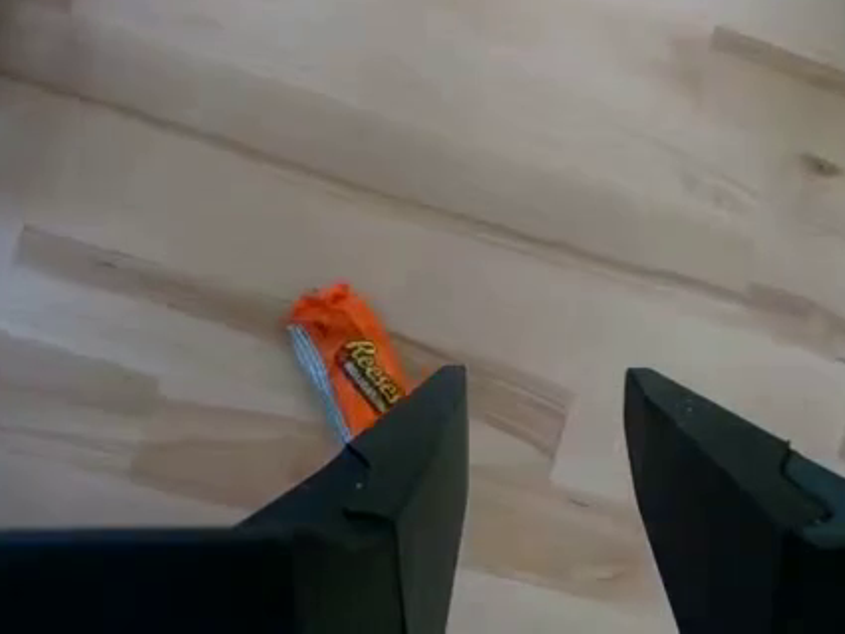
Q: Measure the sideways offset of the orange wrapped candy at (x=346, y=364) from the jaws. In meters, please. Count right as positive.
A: -0.068
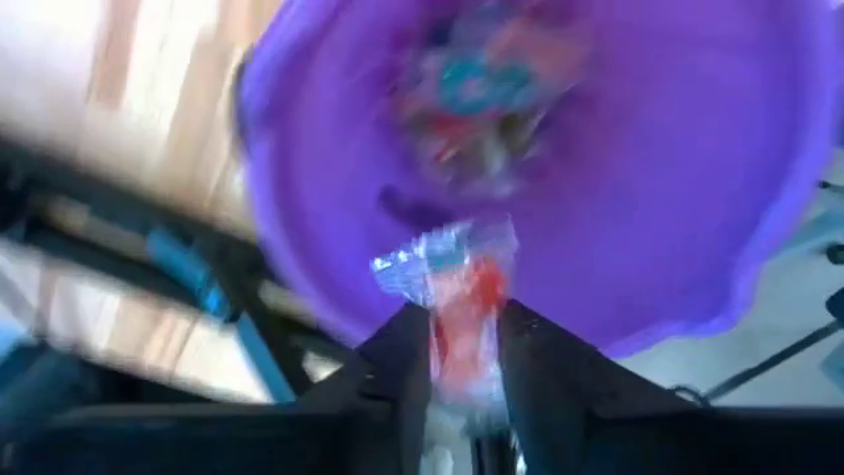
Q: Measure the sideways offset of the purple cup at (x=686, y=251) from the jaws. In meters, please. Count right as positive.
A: 0.087
